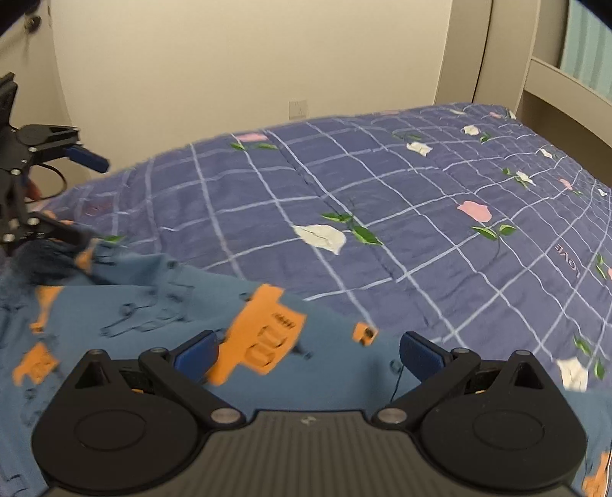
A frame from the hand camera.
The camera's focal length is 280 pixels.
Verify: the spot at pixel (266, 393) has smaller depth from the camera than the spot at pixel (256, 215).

yep

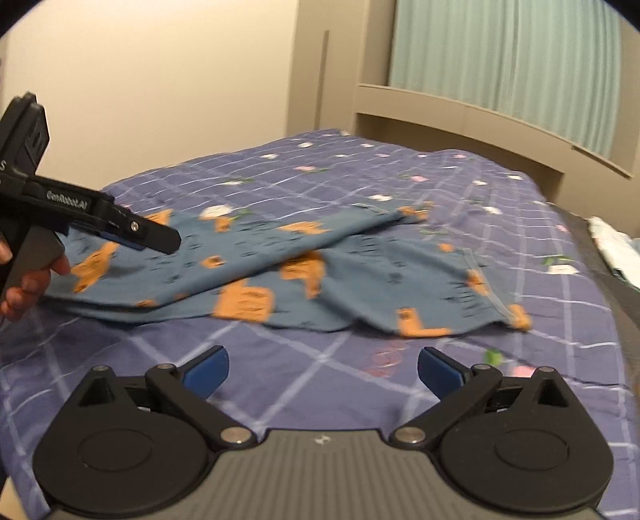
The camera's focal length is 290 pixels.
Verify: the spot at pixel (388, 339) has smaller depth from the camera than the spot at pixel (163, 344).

nope

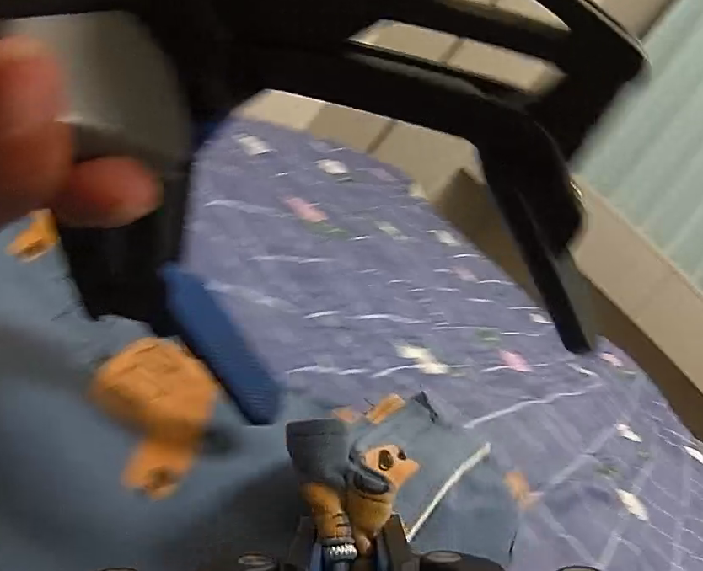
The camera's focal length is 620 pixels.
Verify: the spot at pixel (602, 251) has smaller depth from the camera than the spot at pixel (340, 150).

nope

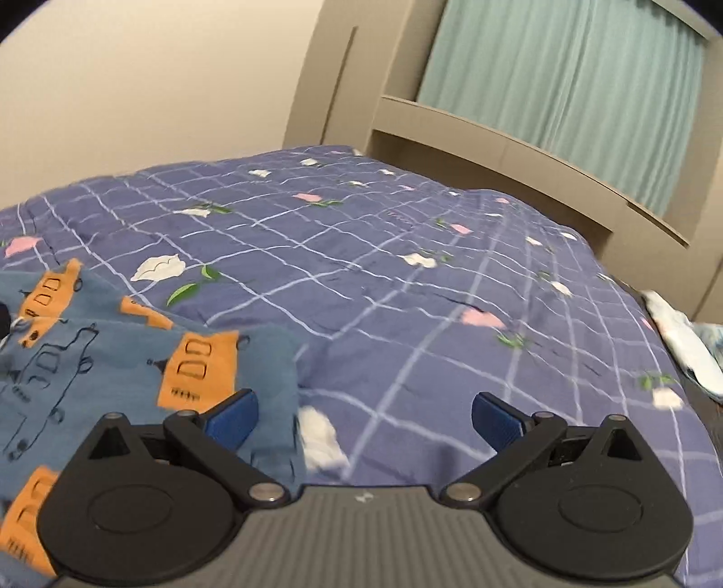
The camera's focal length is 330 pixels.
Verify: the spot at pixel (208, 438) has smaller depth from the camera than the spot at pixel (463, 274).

yep

